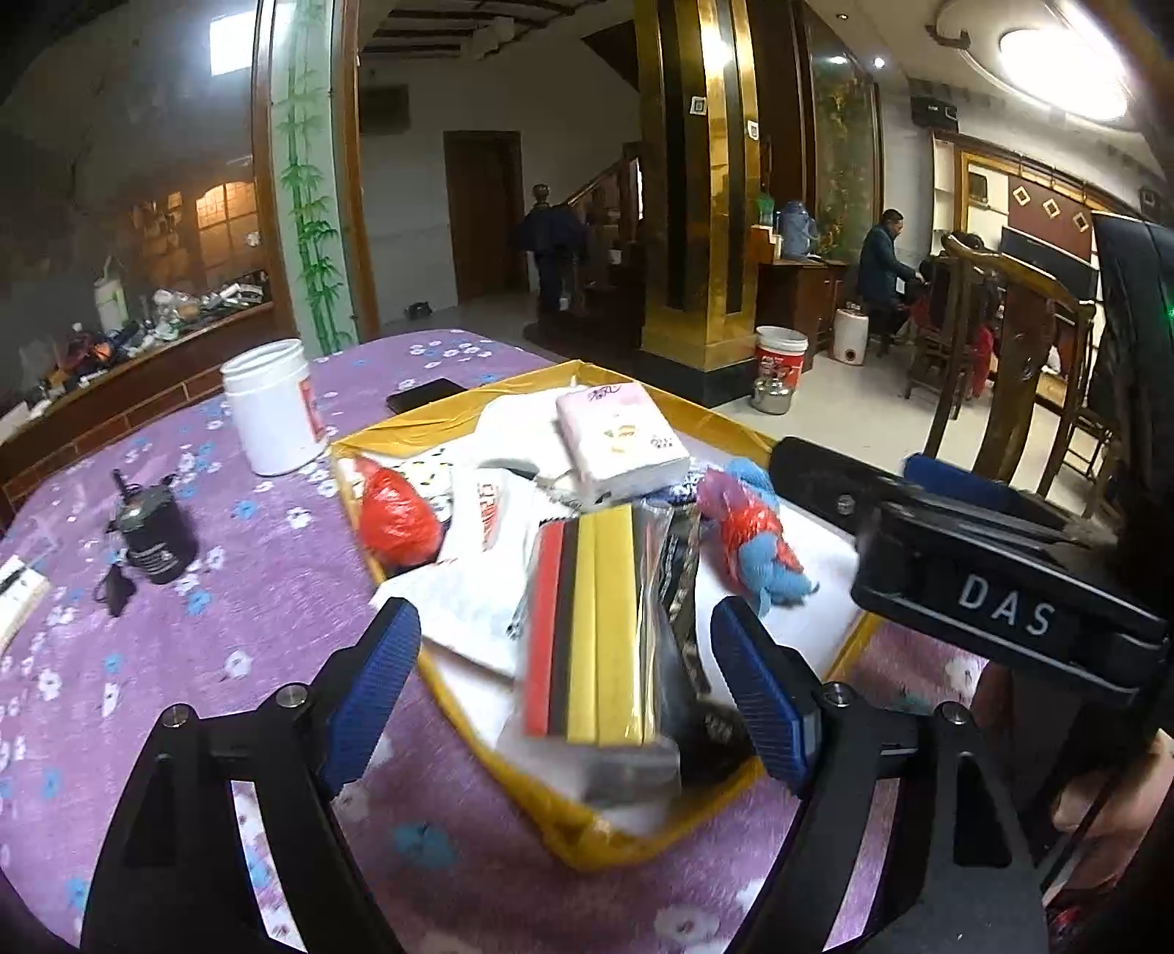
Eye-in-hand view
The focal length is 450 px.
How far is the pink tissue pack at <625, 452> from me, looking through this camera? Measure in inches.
9.3 inches
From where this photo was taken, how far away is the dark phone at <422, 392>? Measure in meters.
0.487 meters
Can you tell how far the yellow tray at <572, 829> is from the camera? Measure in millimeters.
100 millimeters
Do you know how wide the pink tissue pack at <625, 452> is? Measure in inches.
2.3 inches
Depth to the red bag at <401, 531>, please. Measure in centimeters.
19.0 centimeters
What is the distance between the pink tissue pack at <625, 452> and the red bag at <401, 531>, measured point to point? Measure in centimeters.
12.0 centimeters
